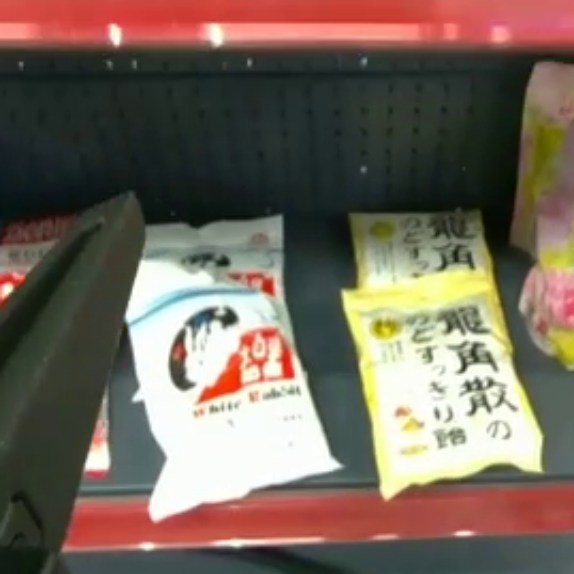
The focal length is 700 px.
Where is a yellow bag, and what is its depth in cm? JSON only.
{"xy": [455, 423], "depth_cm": 50.6}
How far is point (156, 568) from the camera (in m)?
0.78
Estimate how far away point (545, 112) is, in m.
0.55
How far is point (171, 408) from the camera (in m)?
0.50
